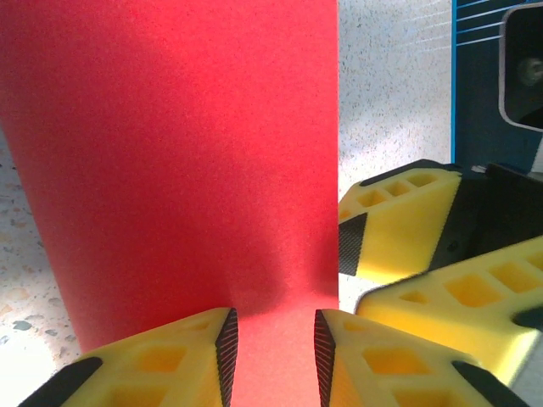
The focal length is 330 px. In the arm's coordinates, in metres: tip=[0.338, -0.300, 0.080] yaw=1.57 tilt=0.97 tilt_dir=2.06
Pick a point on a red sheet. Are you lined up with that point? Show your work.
Red sheet: pixel (170, 126)
Where the gripper would land if lowered vertically: (255, 317)
Gap right in the image ≈ -0.025 m
Gap up in the image ≈ 0.053 m
Image right, in the arm's axes = (cos(yaw), sin(yaw)) = (cos(1.57), sin(1.57)) = (0.001, 1.000)
Image up, in the arm's axes = (-sin(yaw), cos(yaw)) = (-1.000, 0.001)
Move = gap right × image right + gap up × image up = -0.025 × (0.001, 1.000) + 0.053 × (-1.000, 0.001) = (-0.053, -0.025) m
Target = tip + move = (0.338, -0.300) + (-0.053, -0.025) = (0.285, -0.325) m
Distance to move = √((-0.053)² + (-0.025)²) = 0.059 m
Lined up (within 0.02 m)? 0.059 ≥ 0.02, so no
